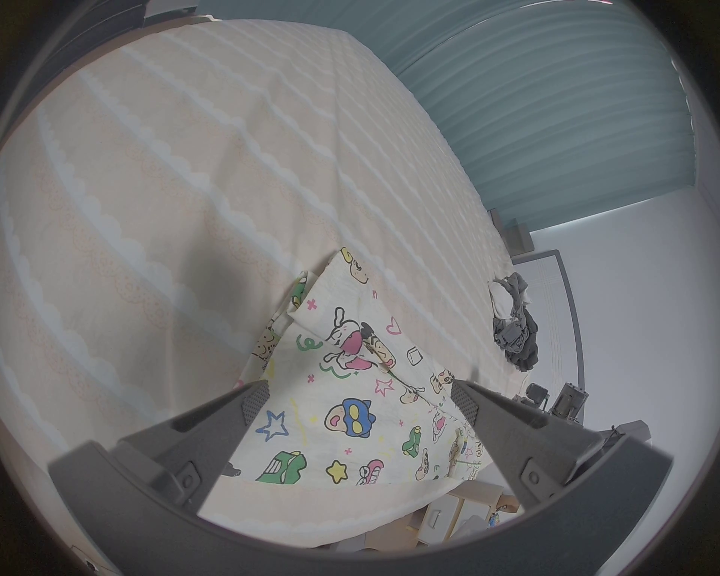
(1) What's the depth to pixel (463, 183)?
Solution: about 32.1 inches
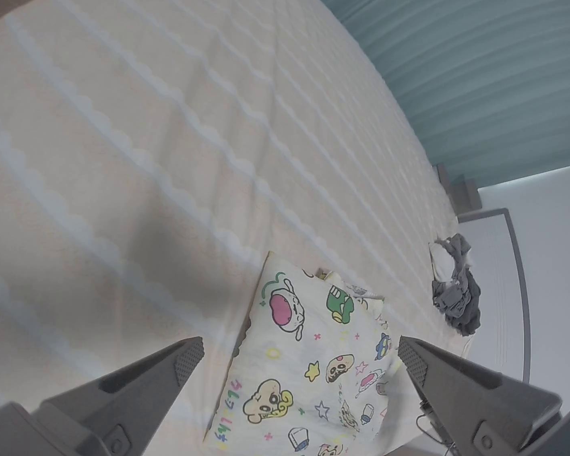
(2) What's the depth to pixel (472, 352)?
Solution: about 32.2 inches
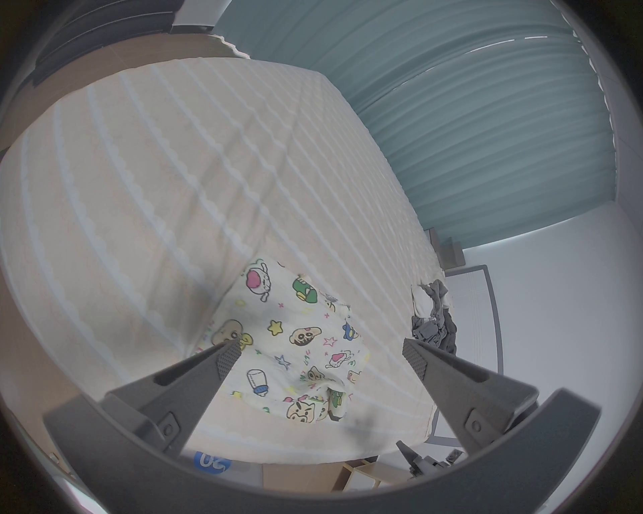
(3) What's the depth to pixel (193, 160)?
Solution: about 8.5 inches
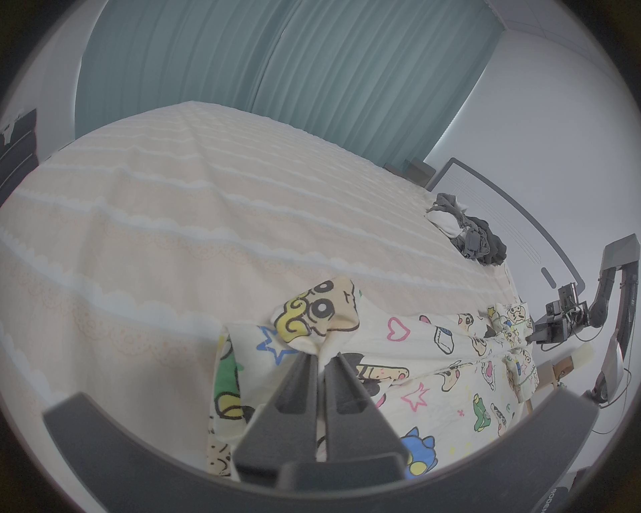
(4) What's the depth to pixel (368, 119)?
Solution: about 45.6 inches
